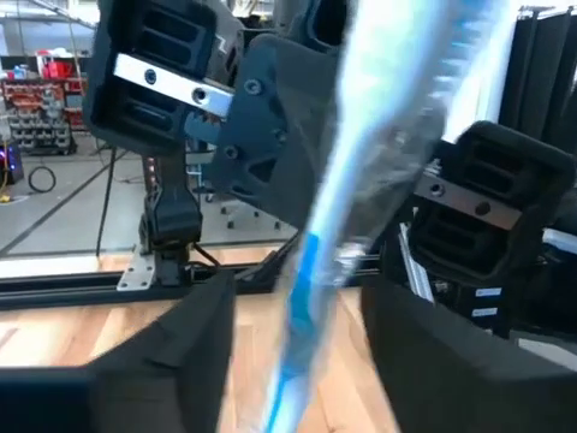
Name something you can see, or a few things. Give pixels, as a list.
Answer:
- wrapped toothbrush (380, 156)

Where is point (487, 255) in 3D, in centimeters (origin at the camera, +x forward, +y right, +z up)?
(18.1, 8.9, -1.8)

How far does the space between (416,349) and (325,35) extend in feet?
0.400

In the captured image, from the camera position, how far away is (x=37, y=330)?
22.35 inches

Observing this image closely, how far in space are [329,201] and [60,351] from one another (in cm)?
56.7

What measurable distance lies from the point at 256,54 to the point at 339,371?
0.470 meters

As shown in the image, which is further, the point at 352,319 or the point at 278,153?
the point at 352,319

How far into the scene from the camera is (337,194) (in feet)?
0.315

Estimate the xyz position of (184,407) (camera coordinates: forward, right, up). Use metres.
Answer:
(0.060, -0.017, -0.030)

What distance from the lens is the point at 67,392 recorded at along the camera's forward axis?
3.3 centimetres

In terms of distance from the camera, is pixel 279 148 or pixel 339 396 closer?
pixel 279 148

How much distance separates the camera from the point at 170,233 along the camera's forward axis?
0.599 m

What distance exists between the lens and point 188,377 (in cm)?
6.2

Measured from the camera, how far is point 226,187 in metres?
0.172

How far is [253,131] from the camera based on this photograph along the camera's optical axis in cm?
16.4

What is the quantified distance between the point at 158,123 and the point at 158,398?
139mm

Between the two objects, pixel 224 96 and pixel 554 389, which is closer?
pixel 554 389

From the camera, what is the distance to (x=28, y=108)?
412.1 centimetres
